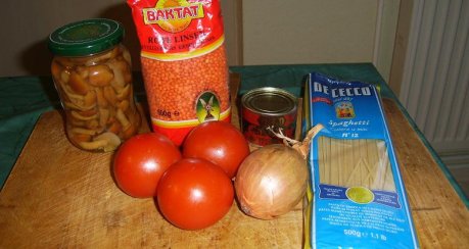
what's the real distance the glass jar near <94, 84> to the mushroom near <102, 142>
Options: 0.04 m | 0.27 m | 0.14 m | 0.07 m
0.07 m
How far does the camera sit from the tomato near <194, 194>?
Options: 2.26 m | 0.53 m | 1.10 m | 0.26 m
0.53 m
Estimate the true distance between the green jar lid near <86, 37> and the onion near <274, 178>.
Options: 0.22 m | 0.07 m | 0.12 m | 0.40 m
0.22 m
